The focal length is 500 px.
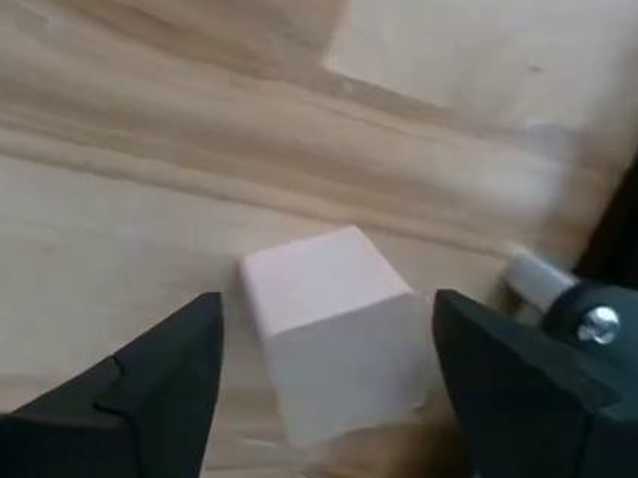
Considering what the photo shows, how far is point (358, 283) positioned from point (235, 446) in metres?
0.07

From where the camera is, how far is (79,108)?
0.09 meters

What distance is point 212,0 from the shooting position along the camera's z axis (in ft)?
0.30

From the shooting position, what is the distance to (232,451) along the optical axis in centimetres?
13.9

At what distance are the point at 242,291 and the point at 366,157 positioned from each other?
4.3 centimetres

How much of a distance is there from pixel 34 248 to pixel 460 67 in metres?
0.10

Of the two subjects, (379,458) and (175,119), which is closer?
(175,119)

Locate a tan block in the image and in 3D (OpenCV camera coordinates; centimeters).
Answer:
(337,325), at (0.3, 1.6, 9.3)

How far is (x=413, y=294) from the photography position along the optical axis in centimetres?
9.7

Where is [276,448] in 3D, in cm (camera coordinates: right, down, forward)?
(-1.3, 6.1, 14.4)

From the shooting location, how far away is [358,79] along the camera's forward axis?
0.10 meters

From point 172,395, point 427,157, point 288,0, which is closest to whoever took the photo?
point 172,395

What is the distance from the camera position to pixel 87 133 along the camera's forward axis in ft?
0.31

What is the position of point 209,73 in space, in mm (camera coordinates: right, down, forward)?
(-22, -33, 96)

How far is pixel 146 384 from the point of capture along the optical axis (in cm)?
6.5

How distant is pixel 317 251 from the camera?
0.11m

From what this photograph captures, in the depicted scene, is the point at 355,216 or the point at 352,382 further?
the point at 355,216

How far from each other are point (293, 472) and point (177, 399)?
9.1 centimetres
